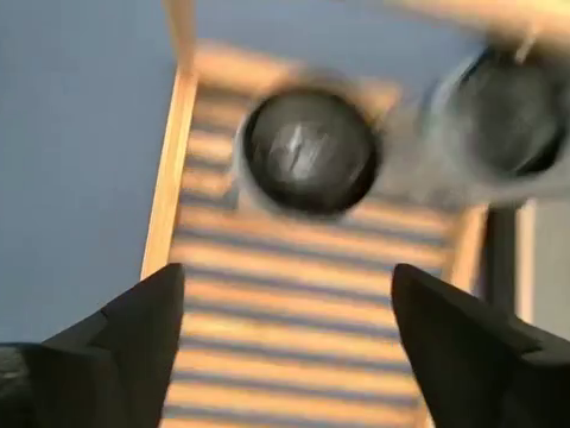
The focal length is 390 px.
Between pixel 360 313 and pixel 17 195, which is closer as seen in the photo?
pixel 17 195

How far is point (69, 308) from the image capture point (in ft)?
0.87

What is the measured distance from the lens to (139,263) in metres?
0.28

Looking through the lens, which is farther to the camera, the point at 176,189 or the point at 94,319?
the point at 176,189

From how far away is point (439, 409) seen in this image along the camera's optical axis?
0.09m

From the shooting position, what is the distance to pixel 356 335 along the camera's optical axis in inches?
12.15

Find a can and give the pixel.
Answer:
(312,151)

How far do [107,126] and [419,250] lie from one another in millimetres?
260

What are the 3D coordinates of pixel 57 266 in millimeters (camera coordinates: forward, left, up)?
(263, 163, -38)

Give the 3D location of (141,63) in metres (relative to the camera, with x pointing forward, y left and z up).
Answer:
(0.276, 0.106, 0.110)

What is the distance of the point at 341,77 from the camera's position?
0.31m

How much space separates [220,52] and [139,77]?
0.07m

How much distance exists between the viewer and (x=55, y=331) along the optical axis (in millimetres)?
262

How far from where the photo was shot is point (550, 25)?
0.494ft

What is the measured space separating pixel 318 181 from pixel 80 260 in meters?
0.20

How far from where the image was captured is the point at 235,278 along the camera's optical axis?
0.948ft

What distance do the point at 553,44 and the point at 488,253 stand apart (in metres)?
0.21

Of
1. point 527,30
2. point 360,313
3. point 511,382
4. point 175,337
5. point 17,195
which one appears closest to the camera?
point 511,382
